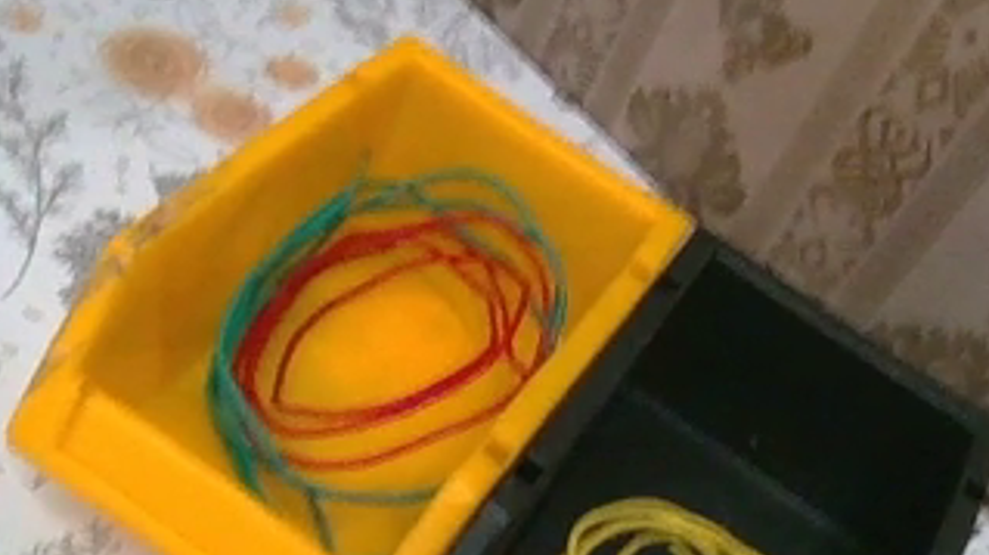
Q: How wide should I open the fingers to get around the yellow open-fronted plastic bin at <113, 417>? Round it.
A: Width-wise, the yellow open-fronted plastic bin at <113, 417> comes in at 12 centimeters.
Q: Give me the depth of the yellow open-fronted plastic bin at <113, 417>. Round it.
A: The camera is separated from the yellow open-fronted plastic bin at <113, 417> by 33 centimeters.
